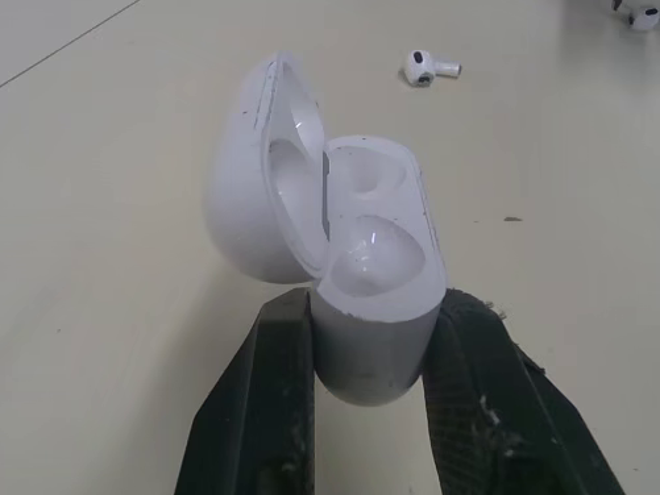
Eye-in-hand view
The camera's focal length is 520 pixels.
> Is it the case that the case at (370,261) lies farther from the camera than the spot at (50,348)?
No.
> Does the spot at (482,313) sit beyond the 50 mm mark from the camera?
Yes.
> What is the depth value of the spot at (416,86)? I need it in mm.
Approx. 247 mm.
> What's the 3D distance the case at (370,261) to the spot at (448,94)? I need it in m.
Approx. 0.187 m.
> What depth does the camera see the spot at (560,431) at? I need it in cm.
Approx. 6.2 cm.
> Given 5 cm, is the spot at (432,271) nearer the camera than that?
No.
